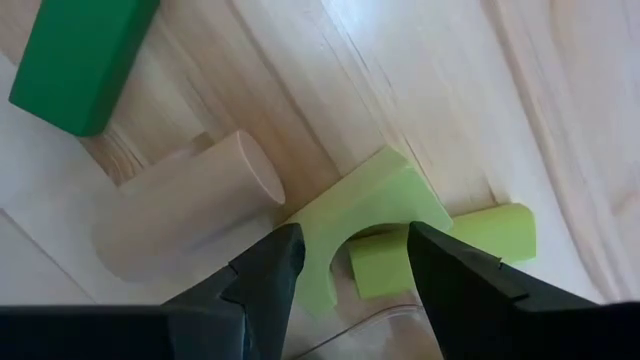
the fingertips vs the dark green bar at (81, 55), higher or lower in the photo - Lower
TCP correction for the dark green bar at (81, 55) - Left 3.5 inches, up 2.3 inches
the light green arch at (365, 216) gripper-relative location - Right 0.1 inches, up 0.3 inches, forward 0.1 inches
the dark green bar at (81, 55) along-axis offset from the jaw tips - 0.6 inches
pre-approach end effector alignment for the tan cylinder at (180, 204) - Left 2.3 inches, up 0.4 inches
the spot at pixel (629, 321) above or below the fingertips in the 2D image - Below
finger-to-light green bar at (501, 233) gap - 2.5 inches
